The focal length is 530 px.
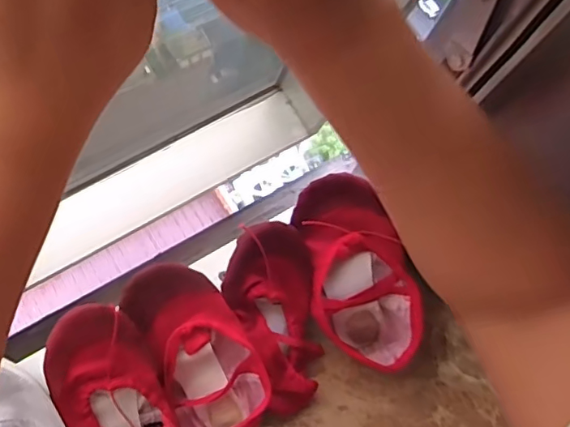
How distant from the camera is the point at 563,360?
0.27 m

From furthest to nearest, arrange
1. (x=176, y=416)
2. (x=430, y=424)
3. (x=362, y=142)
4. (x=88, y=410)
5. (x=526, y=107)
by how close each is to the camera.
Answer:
1. (x=430, y=424)
2. (x=176, y=416)
3. (x=88, y=410)
4. (x=526, y=107)
5. (x=362, y=142)

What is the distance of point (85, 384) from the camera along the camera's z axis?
393 mm

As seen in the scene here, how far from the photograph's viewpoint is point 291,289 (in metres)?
0.45

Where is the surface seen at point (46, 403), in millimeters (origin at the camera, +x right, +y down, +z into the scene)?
(-178, 142, 374)

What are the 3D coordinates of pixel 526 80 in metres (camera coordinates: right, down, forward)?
(0.131, -0.073, 0.317)

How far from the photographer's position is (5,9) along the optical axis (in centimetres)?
15.1

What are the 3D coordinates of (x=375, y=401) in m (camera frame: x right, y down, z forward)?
(0.079, 0.168, 0.485)

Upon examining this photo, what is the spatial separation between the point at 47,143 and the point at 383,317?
0.36 metres

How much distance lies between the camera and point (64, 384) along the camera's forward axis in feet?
1.26

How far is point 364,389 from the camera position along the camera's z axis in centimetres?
48.6

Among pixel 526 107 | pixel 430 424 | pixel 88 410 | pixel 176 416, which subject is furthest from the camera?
pixel 430 424

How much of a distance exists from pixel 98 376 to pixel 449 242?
0.28 metres

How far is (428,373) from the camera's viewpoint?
495 mm

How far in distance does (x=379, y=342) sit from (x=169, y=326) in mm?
192

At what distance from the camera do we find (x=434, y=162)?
26.7cm

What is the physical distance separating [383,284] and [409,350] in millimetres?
63

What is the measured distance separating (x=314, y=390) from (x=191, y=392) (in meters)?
0.10

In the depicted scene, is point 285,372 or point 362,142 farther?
point 285,372

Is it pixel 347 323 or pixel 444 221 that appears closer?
pixel 444 221

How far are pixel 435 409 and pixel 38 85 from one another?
43.8cm

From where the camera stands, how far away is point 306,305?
458 millimetres
